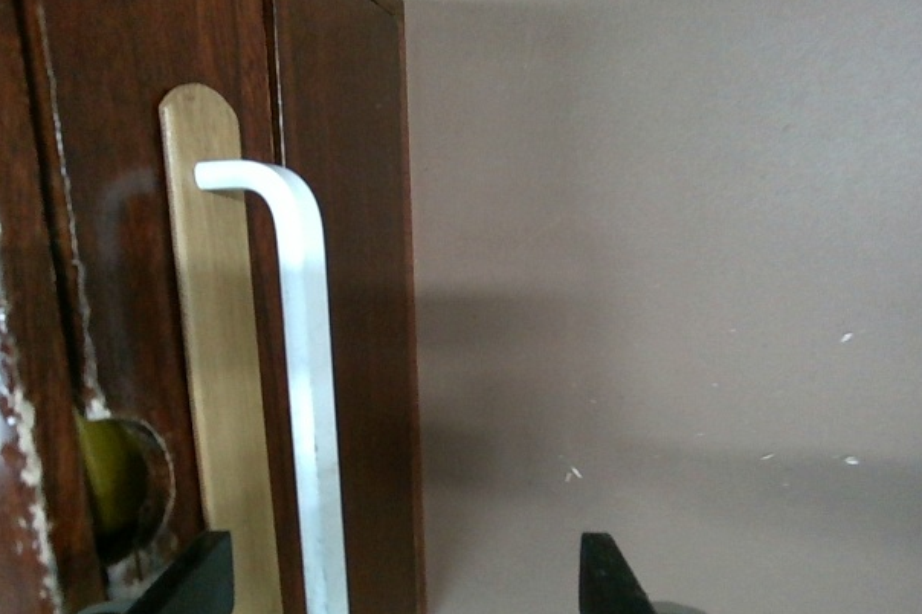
Input: Side offset from my fingertips to the handle located at (310, 425)?
Output: To line the gripper up with the handle located at (310, 425), it needs to move 2.6 centimetres to the left.
Input: Check the distance from my fingertips to the pale wood strip located at (219, 350).
Output: Distance from the fingertips to the pale wood strip located at (219, 350): 8.1 centimetres.
Input: What distance separates the handle located at (310, 425) from the camera?
Output: The handle located at (310, 425) has a depth from the camera of 16.5 centimetres.
